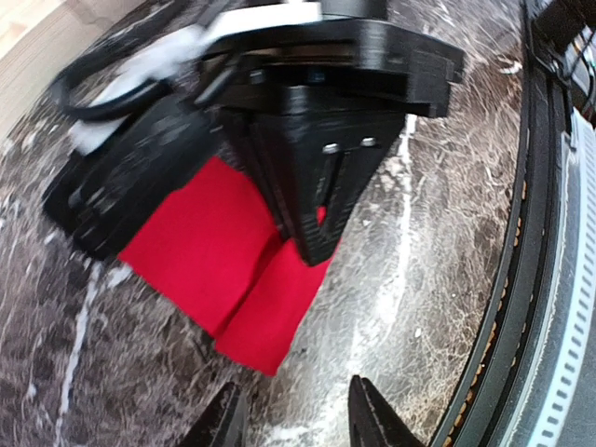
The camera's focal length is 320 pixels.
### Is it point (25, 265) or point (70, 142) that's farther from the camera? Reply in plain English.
My answer is point (70, 142).

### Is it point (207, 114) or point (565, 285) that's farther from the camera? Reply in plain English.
My answer is point (565, 285).

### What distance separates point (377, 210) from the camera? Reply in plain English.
Estimated at 18.6 cm.

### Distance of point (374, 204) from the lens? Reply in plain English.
Maybe 18.7 cm.

